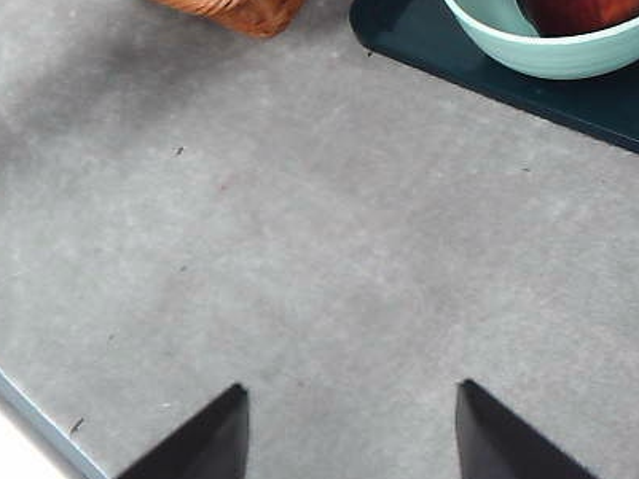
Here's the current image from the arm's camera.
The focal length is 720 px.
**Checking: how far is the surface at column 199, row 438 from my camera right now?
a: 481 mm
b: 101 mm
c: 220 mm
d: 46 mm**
b

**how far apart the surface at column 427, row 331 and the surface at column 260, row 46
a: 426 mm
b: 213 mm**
b

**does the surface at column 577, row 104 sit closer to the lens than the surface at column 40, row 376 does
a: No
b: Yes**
b

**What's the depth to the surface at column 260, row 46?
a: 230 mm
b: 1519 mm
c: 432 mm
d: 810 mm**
c

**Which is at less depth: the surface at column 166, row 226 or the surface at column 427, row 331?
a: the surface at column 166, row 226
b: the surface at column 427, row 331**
b

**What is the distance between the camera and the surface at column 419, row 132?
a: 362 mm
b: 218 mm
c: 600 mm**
a

